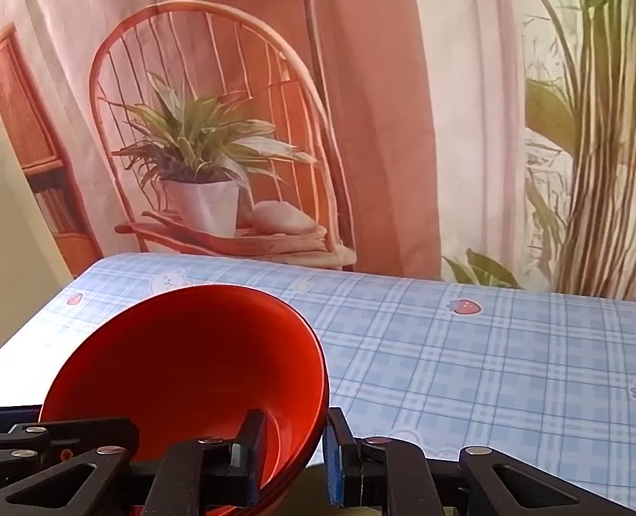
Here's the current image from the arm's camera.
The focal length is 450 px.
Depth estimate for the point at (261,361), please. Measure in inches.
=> Roughly 7.5 inches.
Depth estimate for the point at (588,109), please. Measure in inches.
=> Roughly 13.9 inches.
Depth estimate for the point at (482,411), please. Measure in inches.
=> Roughly 11.7 inches.
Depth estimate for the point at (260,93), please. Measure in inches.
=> Roughly 19.8 inches.
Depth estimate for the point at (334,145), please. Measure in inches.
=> Roughly 20.0 inches.
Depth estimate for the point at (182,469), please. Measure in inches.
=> Roughly 3.0 inches.
